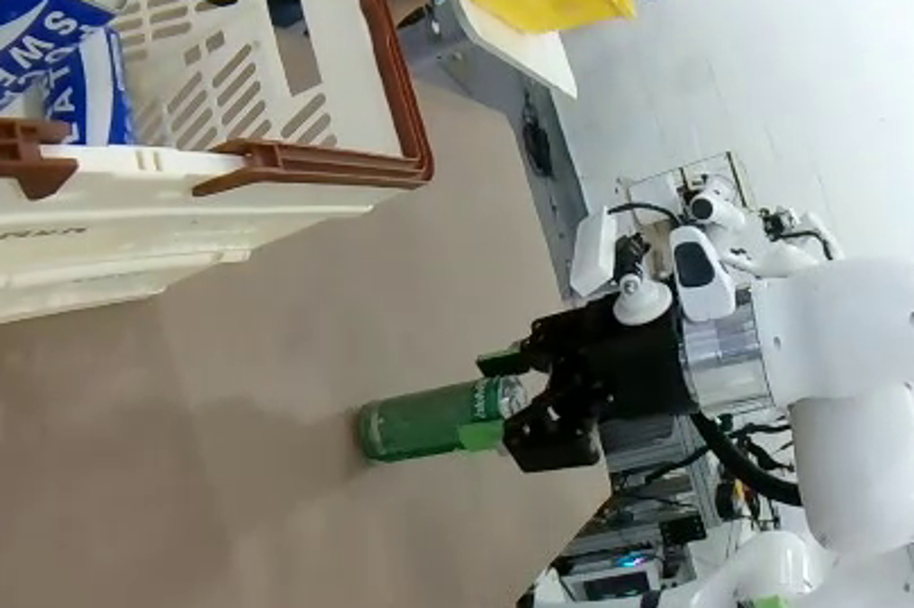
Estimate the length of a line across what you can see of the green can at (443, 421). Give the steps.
Physical span ≈ 4.7 cm
Edge pixels: (438, 390), (448, 451)
Apparent span = sqrt((448 - 438)^2 + (451 - 390)^2) = 62 px
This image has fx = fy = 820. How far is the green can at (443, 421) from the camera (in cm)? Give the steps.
Distance from the camera = focal length * physical span / apparent span = 820 * 4.7 / 62 = 62.2 cm
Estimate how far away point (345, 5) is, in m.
0.390
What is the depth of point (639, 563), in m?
2.880
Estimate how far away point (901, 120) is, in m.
3.624
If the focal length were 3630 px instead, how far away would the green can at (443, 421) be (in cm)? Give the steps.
Distance from the camera = focal length * physical span / apparent span = 3630 * 4.7 / 62 = 275.2 cm
